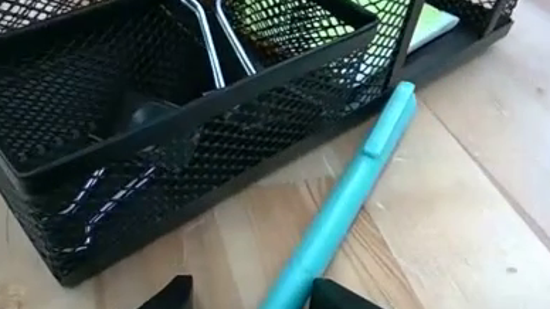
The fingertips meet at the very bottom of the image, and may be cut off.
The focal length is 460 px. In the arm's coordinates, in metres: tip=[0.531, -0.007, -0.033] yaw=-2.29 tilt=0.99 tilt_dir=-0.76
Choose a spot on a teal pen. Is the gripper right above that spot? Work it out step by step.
Teal pen: pixel (304, 282)
Spot straight below the gripper: (256, 303)
Offset right in the picture: about 0.010 m
Offset up in the picture: about 0.004 m
Picture right, in the arm's axes = (cos(yaw), sin(yaw)) = (cos(-2.29), sin(-2.29)) = (-0.659, -0.752)
Picture up, in the arm's axes = (-sin(yaw), cos(yaw)) = (0.752, -0.659)
Move = offset right * picture right + offset up * picture up = 0.010 * (-0.659, -0.752) + 0.004 * (0.752, -0.659) = (-0.004, -0.010) m
Goal = tip + move = (0.531, -0.007) + (-0.004, -0.010) = (0.527, -0.017) m
Length of the move = sqrt((-0.004)^2 + (-0.010)^2) = 0.011 m
Lined up (within 0.02 m)? 0.011 < 0.02, so yes
